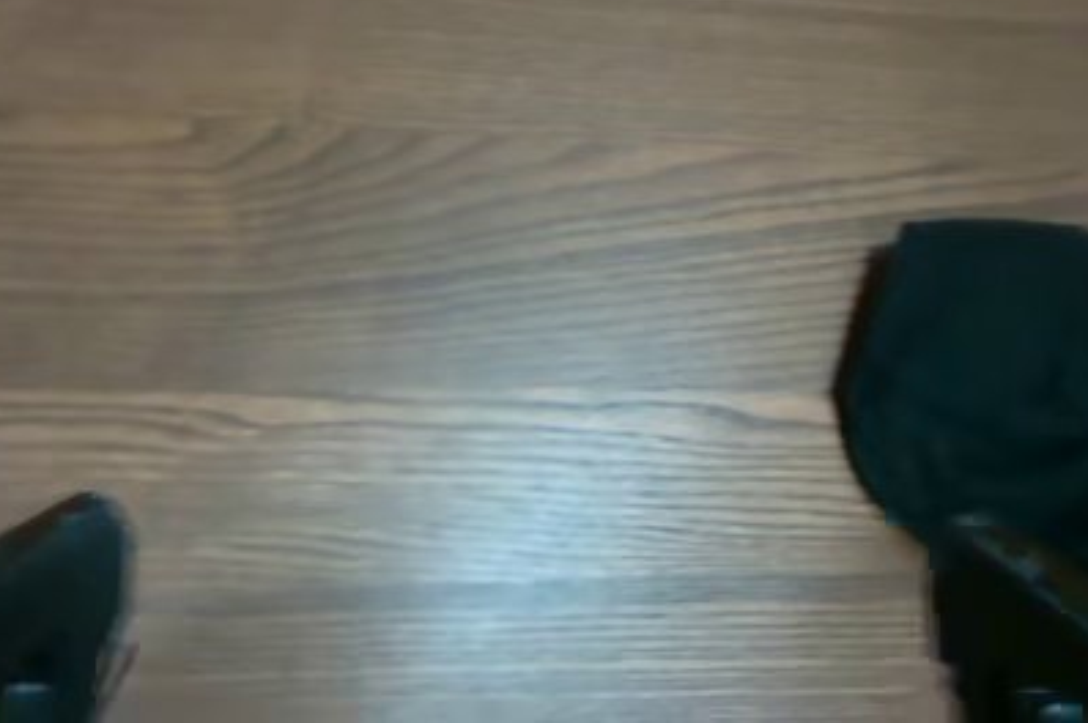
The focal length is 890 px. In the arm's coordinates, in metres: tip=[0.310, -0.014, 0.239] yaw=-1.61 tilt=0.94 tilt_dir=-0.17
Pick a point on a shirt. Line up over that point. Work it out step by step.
Shirt: at (1083, 395)
Where the gripper would land: (412, 643)
Error right in the picture: about 0.276 m
Error up in the picture: about 0.098 m
Picture right, in the arm's axes = (cos(yaw), sin(yaw)) = (cos(-1.61), sin(-1.61)) = (-0.039, -0.999)
Picture up, in the arm's axes = (-sin(yaw), cos(yaw)) = (0.999, -0.039)
Move = error right * picture right + error up * picture up = 0.276 * (-0.039, -0.999) + 0.098 * (0.999, -0.039) = (0.087, -0.280) m
Goal = tip + move = (0.310, -0.014) + (0.087, -0.280) = (0.397, -0.294) m
Distance to move = sqrt(0.087^2 + (-0.280)^2) = 0.293 m
Lined up already (within 0.02 m)? 0.293 >= 0.02, so no
